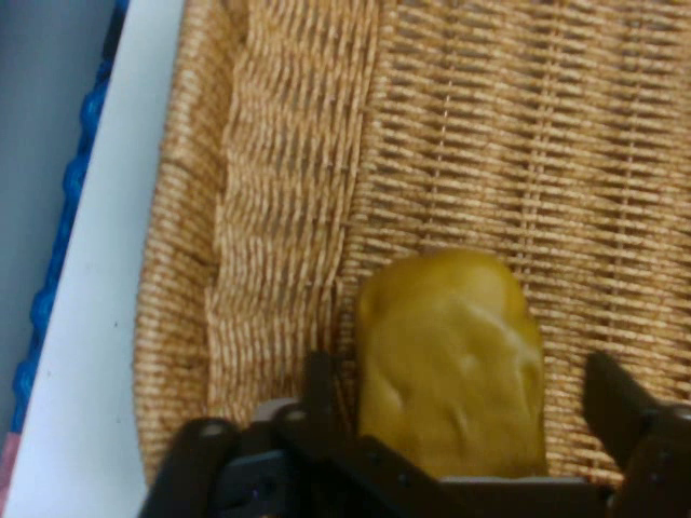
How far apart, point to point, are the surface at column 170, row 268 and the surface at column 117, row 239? Around 59 millimetres.
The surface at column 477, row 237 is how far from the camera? Around 226 millimetres.
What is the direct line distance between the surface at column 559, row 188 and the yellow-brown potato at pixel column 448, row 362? Around 83 millimetres.
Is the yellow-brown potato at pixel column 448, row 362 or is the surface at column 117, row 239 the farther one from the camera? The surface at column 117, row 239.
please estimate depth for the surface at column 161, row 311 Around 197 millimetres.
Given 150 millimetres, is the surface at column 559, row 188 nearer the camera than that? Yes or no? No.
